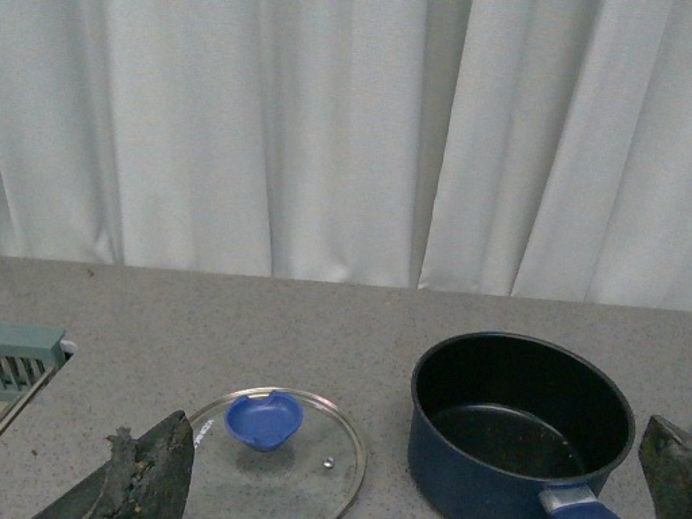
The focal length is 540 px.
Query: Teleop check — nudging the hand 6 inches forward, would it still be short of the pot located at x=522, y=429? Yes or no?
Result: yes
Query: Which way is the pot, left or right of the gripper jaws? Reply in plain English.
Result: Looks like right.
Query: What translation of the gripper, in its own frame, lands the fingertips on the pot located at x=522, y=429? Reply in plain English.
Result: You'd move 5.5 inches right, 10.4 inches down and 12.3 inches forward.
